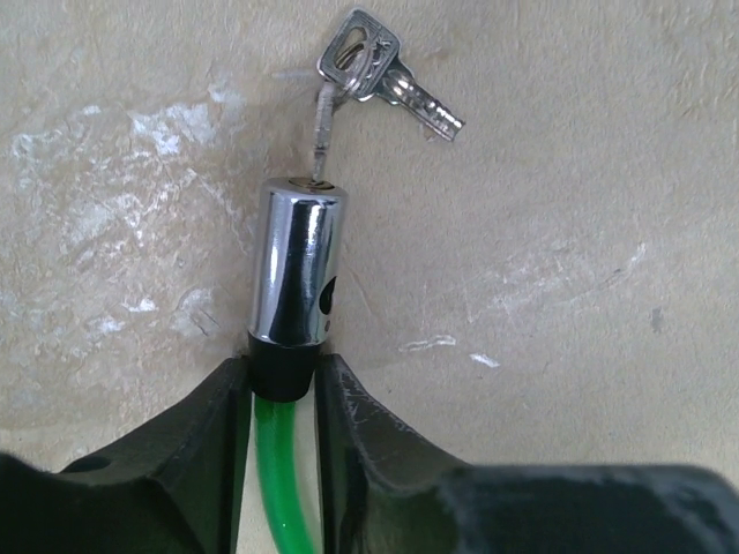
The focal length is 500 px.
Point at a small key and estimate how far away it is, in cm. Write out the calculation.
Location: (359, 64)
Edges: (334, 36), (459, 130)
Size in pixels = sqrt((459 - 334)^2 + (130 - 36)^2) = 156 px
Physical size: about 4.0 cm
Distance = focal length * physical size / size in pixels = 500 * 4.0 / 156 = 12.8 cm
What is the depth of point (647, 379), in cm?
15.6
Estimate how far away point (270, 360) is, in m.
0.13
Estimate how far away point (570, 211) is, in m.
0.14
